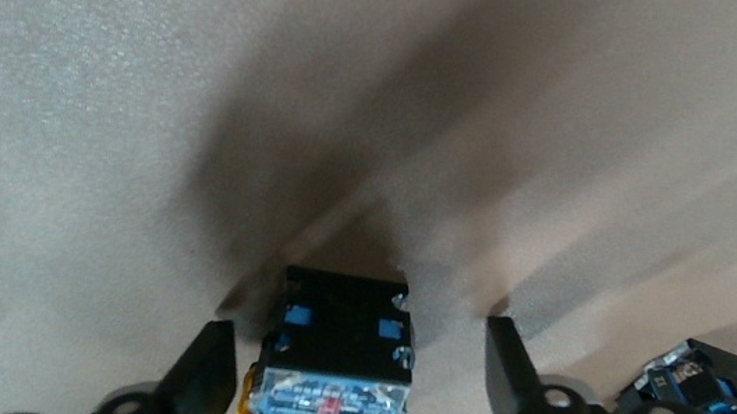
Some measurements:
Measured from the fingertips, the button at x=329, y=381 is 0.05 metres away.
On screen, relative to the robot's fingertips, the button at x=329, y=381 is lower.
